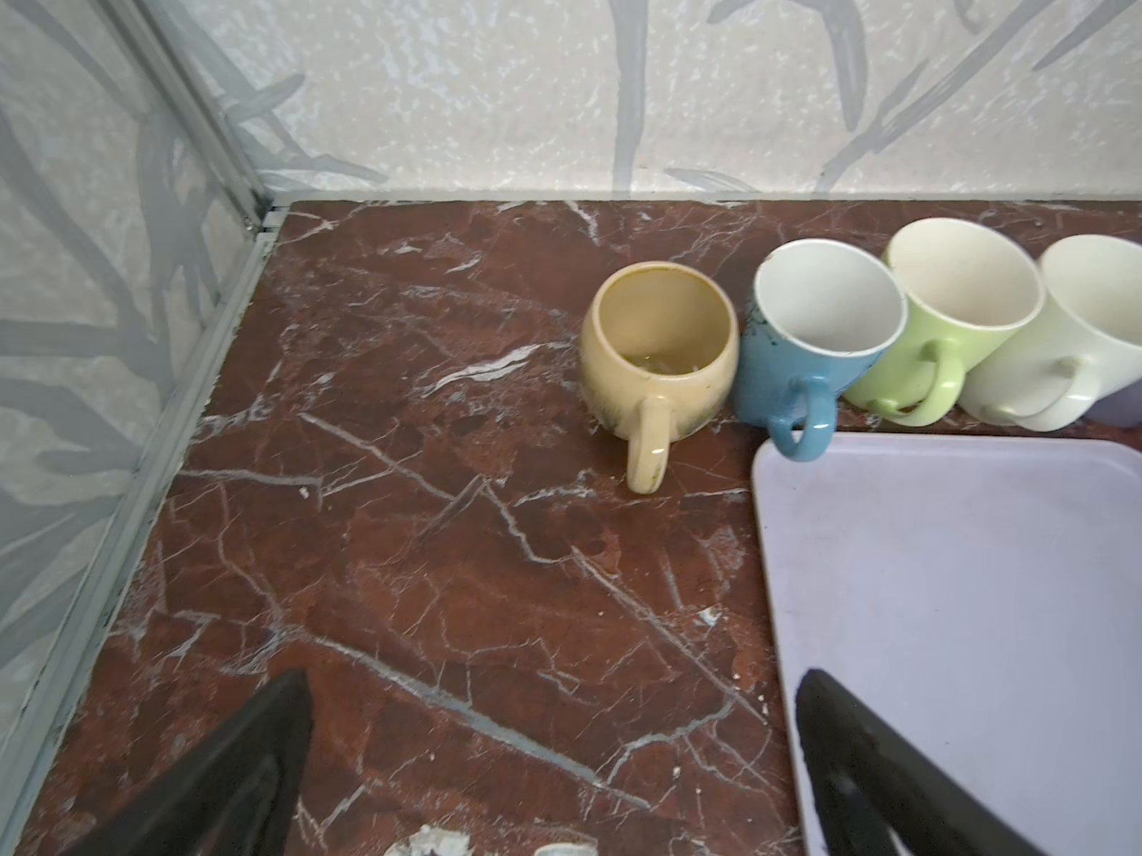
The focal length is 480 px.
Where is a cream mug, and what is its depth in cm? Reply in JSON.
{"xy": [658, 334], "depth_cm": 34.4}
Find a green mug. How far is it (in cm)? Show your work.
Pixel: (968, 274)
Endpoints: (921, 425), (979, 224)
Size in pixels = √((979 - 921)² + (425 - 224)²) = 209 px
Actual size ≈ 12.7 cm
Depth = focal length · actual size / size in pixels = 480 · 12.7 / 209 = 29.2 cm
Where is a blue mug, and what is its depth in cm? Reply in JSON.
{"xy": [829, 304], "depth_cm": 30.3}
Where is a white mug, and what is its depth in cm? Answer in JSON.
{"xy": [1125, 313], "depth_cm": 29.5}
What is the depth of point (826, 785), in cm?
8.4
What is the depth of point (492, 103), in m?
0.44
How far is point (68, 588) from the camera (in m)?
0.35
